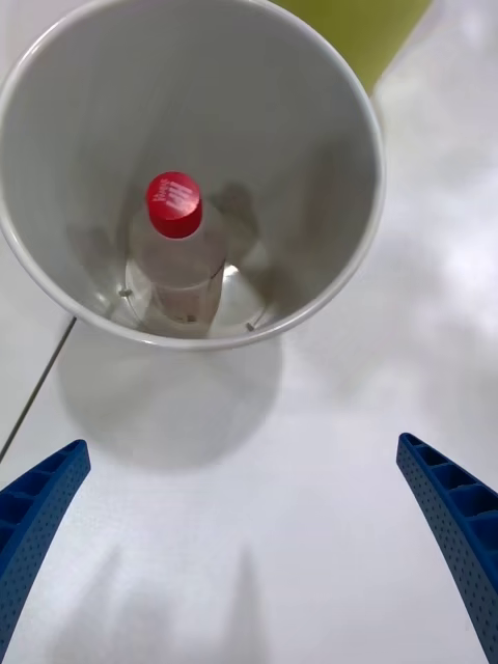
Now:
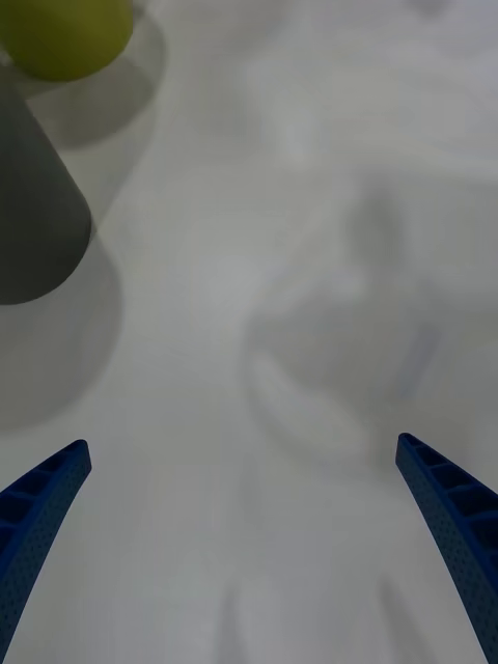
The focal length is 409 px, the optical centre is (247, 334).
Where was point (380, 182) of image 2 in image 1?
out of view
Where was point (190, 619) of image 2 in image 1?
out of view
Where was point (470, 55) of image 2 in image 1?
out of view
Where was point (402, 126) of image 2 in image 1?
out of view
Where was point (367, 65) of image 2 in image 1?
out of view
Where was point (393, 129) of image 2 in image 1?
out of view
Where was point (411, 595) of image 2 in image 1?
out of view
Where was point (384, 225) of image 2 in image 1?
out of view
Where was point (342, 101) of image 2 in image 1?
out of view
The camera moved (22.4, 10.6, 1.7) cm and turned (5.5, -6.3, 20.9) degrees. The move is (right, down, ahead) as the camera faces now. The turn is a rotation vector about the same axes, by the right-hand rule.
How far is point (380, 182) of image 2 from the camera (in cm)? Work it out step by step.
Same point in image 1: out of view, so can't triangulate
Depth by eye ≈ 40.9 cm
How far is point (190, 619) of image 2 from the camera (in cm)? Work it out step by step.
Same point in image 1: out of view, so can't triangulate
Depth by eye ≈ 32.4 cm
